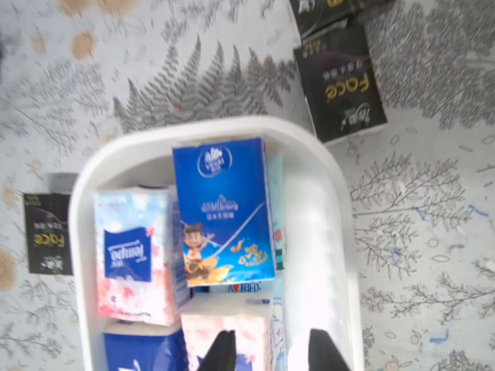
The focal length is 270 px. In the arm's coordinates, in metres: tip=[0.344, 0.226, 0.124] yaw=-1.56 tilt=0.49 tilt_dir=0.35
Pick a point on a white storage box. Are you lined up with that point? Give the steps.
White storage box: at (314, 218)
Spot straight below the gripper: (297, 264)
Error right in the picture ≈ 0.013 m
Error up in the picture ≈ 0.034 m
Picture right, in the arm's axes = (cos(yaw), sin(yaw)) = (cos(-1.56), sin(-1.56)) = (0.011, -1.000)
Picture up, in the arm's axes = (-sin(yaw), cos(yaw)) = (1.000, 0.011)
Move = error right · picture right + error up · picture up = 0.013 · (0.011, -1.000) + 0.034 · (1.000, 0.011) = (0.034, -0.013) m
Target = tip + move = (0.344, 0.226) + (0.034, -0.013) = (0.378, 0.213) m
Length of the move = √(0.034² + (-0.013)²) = 0.036 m
Lined up (within 0.02 m)? 0.036 ≥ 0.02, so no
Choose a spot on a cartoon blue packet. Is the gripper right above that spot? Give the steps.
Cartoon blue packet: at (225, 209)
Spot straight below the gripper: (297, 264)
Error right in the picture ≈ -0.034 m
Error up in the picture ≈ 0.042 m
Picture right, in the arm's axes = (cos(yaw), sin(yaw)) = (cos(-1.56), sin(-1.56)) = (0.011, -1.000)
Picture up, in the arm's axes = (-sin(yaw), cos(yaw)) = (1.000, 0.011)
Move = error right · picture right + error up · picture up = -0.034 · (0.011, -1.000) + 0.042 · (1.000, 0.011) = (0.042, 0.034) m
Target = tip + move = (0.344, 0.226) + (0.042, 0.034) = (0.386, 0.260) m
Length of the move = √(0.042² + 0.034²) = 0.054 m
Lined up (within 0.02 m)? 0.054 ≥ 0.02, so no
